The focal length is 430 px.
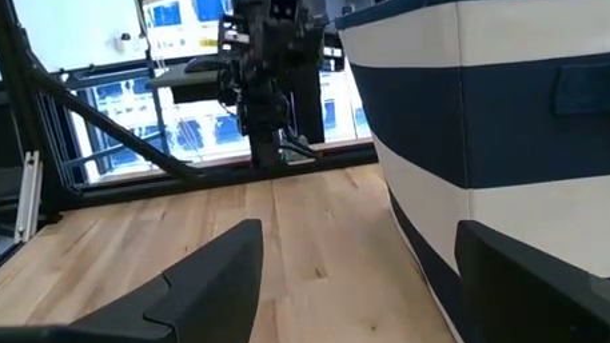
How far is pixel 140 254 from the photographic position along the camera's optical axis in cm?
57.1

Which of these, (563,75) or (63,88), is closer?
(563,75)

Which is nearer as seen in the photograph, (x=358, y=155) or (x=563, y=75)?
(x=563, y=75)

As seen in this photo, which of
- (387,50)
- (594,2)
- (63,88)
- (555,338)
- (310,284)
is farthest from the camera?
(63,88)

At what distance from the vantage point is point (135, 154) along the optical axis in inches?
28.92

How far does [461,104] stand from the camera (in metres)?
0.22

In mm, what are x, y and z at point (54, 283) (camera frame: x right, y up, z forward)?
(-301, -135, 529)

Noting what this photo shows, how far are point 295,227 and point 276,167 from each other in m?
0.23

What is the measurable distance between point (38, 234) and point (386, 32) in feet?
2.10

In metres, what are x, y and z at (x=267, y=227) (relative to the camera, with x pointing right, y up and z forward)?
(-0.050, -0.075, 0.588)

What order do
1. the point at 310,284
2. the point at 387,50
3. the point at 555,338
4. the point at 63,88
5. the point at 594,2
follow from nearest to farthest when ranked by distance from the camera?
the point at 555,338 < the point at 594,2 < the point at 387,50 < the point at 310,284 < the point at 63,88

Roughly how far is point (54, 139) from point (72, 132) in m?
0.04

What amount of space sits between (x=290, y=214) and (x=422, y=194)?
331 millimetres

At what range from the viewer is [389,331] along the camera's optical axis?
35.8 cm

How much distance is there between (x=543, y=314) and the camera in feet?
0.23

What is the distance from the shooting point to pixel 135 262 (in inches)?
21.72

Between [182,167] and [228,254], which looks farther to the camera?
[182,167]

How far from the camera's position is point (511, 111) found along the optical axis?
0.705 feet

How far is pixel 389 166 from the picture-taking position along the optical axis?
0.40 meters

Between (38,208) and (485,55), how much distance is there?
719 millimetres

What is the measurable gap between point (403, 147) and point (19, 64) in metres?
0.63

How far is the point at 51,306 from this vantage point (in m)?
0.48

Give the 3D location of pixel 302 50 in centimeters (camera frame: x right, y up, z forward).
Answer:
(-0.3, 17.8, 63.0)
